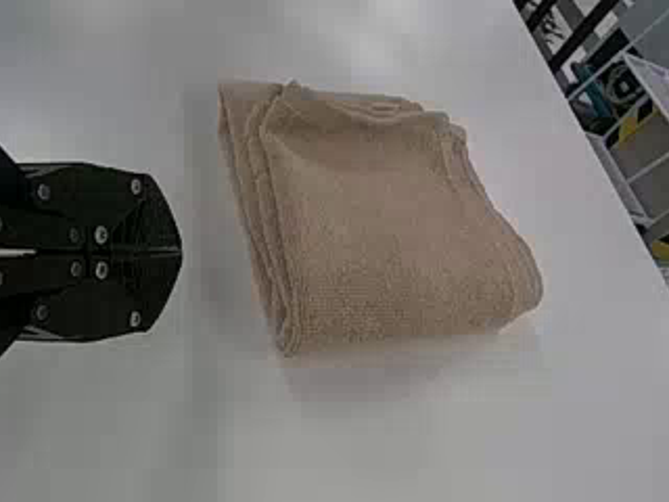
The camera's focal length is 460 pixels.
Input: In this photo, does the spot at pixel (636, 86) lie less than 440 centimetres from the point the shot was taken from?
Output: yep
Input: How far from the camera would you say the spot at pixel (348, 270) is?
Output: 25.1 centimetres
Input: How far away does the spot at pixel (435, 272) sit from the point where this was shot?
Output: 27.1 centimetres
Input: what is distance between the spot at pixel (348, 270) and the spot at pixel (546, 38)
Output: 344.9 centimetres
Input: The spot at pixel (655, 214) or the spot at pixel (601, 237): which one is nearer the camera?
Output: the spot at pixel (601, 237)
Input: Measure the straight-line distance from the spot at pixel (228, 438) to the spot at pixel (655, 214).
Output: 234.2 centimetres
